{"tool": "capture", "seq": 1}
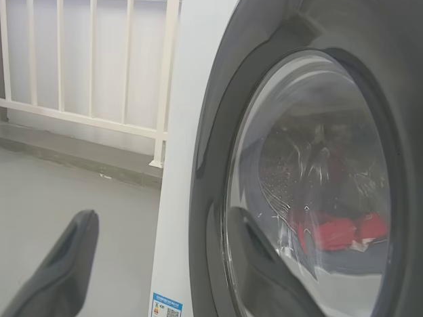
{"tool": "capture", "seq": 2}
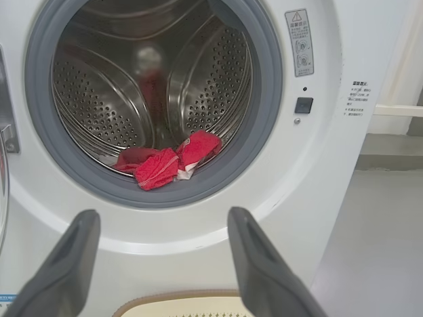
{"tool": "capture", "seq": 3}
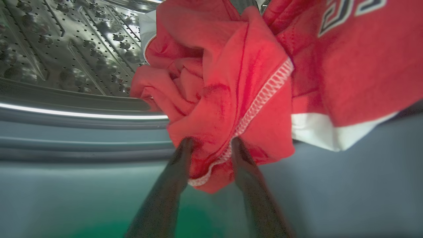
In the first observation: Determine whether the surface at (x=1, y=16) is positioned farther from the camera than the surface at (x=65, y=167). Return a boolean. false
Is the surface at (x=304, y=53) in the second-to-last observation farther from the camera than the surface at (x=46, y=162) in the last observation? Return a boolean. true
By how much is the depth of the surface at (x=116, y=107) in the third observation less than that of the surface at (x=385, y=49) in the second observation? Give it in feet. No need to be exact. 1 foot
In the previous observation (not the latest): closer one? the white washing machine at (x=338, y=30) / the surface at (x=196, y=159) the white washing machine at (x=338, y=30)
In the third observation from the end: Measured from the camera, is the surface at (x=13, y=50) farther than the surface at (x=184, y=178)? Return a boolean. true
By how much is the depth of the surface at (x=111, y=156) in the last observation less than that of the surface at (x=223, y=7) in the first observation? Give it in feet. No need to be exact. 1 foot
